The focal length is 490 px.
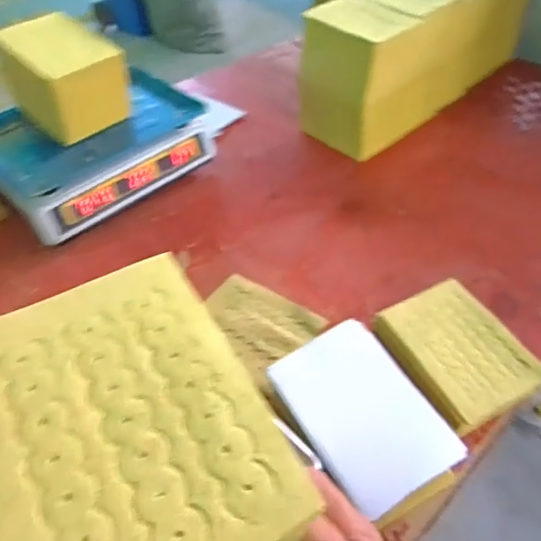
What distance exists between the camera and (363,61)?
2.429 ft

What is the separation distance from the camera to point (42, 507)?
20.4 centimetres

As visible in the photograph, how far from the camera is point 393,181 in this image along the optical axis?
0.81 metres

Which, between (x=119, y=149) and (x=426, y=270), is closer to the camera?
(x=426, y=270)

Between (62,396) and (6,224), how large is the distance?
64.8 cm

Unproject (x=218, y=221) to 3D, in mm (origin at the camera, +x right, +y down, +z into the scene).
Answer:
(-82, -78, 772)

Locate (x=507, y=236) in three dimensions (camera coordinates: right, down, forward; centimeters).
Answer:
(35.5, -5.1, 71.9)

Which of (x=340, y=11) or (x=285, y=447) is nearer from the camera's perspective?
(x=285, y=447)

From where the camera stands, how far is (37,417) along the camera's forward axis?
0.23m

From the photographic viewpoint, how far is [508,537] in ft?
4.10

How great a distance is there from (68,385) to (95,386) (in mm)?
13

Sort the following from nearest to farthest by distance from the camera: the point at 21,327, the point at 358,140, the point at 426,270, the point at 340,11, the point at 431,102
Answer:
the point at 21,327
the point at 426,270
the point at 340,11
the point at 358,140
the point at 431,102

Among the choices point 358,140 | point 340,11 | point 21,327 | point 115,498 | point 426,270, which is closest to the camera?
point 115,498

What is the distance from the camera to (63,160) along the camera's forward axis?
726 millimetres

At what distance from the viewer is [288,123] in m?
0.96

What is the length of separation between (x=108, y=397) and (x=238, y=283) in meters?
0.44

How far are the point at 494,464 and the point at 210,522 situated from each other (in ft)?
4.35

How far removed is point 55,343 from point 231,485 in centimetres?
11.3

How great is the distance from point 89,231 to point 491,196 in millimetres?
626

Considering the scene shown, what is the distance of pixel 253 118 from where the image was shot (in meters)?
0.98

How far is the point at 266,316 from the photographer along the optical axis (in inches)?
25.18

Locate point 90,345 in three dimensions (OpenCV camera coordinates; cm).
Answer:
(-9.0, 3.7, 25.1)

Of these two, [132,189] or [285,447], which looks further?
[132,189]
